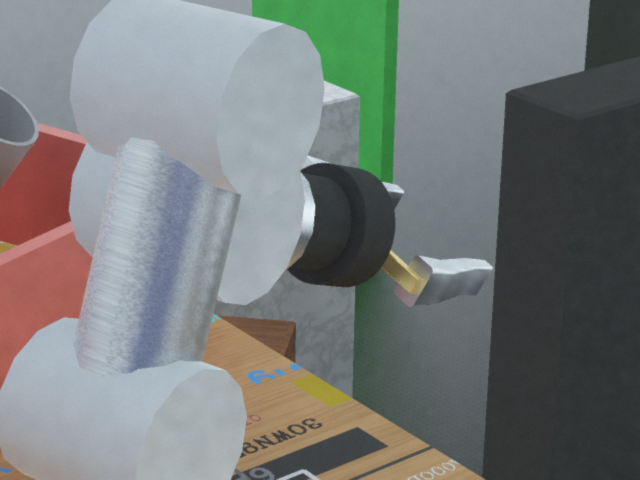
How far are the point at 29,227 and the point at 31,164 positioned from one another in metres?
0.05

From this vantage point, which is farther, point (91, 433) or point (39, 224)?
point (39, 224)

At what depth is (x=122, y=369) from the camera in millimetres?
876

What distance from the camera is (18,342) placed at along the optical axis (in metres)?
1.09

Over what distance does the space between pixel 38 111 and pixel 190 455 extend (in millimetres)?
3674

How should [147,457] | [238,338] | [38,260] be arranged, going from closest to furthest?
[147,457]
[38,260]
[238,338]

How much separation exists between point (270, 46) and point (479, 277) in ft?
1.01

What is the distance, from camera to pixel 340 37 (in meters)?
3.60

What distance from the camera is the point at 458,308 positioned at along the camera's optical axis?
3.43 meters

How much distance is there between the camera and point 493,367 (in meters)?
1.85

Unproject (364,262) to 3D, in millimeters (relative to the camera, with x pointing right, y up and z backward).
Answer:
(27, -14, -1042)

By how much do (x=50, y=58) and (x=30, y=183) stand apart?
3.66 meters

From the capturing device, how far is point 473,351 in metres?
3.26

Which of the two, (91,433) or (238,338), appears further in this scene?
(238,338)

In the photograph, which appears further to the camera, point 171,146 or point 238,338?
point 238,338

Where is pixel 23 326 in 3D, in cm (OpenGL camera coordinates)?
(-18.8, -5.5, -108.7)

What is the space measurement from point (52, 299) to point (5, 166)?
0.415ft

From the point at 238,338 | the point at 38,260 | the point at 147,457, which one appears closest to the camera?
the point at 147,457

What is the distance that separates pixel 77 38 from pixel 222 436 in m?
4.27

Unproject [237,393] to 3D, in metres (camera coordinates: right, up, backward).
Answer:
(-0.044, -0.081, -0.908)

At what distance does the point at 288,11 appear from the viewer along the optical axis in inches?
146.65

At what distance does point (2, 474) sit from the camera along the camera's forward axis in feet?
3.48

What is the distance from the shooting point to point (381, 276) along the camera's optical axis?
11.699 ft
